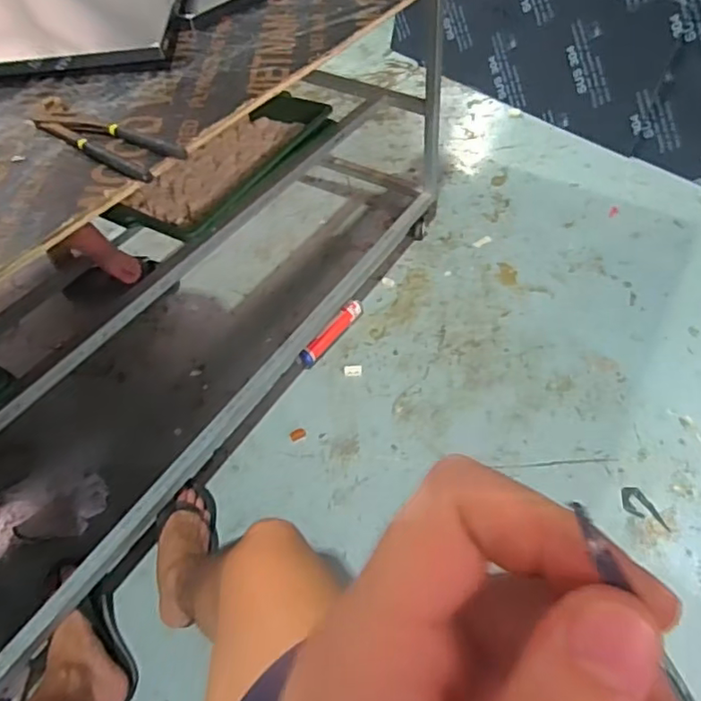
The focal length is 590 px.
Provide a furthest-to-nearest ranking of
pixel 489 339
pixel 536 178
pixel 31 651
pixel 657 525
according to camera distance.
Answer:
pixel 536 178
pixel 489 339
pixel 657 525
pixel 31 651

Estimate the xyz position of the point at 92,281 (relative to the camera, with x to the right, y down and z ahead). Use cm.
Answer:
(-67.3, -19.0, 166.3)

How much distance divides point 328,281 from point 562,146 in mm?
1002

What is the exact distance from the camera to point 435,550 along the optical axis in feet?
0.372

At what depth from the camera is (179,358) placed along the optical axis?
4.762 feet

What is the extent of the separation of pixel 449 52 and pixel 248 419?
165.5 centimetres

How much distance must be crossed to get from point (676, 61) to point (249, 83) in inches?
57.73

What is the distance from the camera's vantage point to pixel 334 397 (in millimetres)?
1339

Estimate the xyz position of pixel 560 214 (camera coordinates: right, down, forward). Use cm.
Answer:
(63.5, -41.0, 169.9)

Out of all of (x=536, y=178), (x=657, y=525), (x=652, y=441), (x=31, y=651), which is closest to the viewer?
(x=31, y=651)

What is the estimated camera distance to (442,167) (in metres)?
1.938

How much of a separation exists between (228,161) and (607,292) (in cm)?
98.1

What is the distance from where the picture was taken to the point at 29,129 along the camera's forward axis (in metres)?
0.769

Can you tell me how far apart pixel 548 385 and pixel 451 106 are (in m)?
1.320

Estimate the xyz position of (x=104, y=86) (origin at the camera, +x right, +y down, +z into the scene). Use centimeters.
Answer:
(-33.1, -36.4, 83.7)

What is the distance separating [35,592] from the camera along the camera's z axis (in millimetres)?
1127

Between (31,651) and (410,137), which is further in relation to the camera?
(410,137)

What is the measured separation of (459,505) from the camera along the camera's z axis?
11.4cm

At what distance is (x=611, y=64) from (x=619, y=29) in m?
0.102

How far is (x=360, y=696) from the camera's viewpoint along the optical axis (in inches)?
4.12

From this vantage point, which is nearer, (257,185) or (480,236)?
(257,185)

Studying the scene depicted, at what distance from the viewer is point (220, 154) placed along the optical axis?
4.389 ft

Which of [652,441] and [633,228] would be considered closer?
[652,441]
